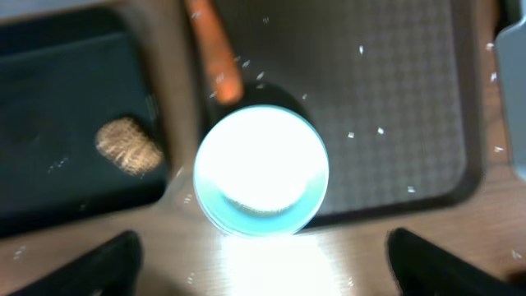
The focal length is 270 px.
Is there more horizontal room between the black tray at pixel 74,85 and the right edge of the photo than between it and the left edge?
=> yes
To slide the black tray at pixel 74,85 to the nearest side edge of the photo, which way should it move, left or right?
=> left
